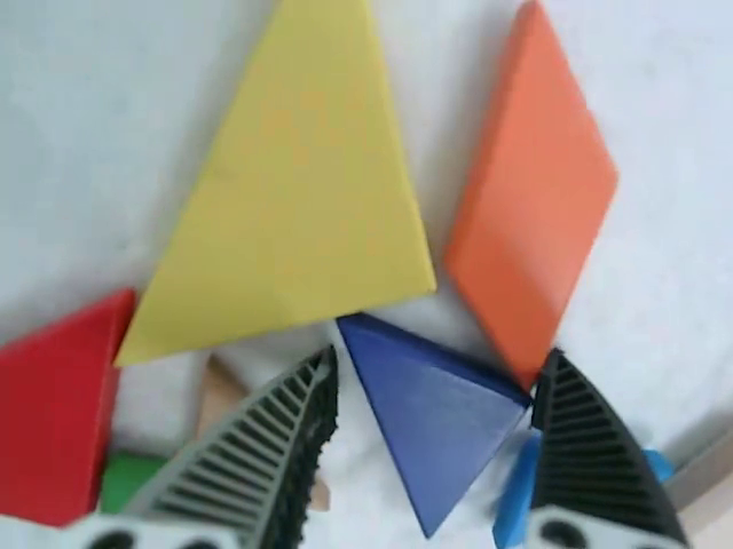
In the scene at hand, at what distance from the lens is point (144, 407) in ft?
0.387

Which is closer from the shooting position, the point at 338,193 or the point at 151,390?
the point at 338,193

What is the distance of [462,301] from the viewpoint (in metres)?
0.109

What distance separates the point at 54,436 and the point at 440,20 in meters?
0.112

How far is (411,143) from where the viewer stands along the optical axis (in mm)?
96

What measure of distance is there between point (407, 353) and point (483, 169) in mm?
39

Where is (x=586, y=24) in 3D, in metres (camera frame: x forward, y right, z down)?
(0.089, 0.037, -0.043)

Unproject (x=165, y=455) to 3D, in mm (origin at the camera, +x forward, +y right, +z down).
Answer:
(124, -48, 43)

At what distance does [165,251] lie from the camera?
0.095 meters

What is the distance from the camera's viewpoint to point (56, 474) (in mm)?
114

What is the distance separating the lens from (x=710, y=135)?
0.317ft

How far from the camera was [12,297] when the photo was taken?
0.107m

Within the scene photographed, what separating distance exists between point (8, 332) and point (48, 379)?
1.6 centimetres

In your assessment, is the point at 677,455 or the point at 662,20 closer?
the point at 662,20

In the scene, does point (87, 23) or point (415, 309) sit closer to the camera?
point (87, 23)

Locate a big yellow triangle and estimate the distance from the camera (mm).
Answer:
[286,206], 91 mm

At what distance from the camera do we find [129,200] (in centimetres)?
9.9

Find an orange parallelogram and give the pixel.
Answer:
(533, 195)
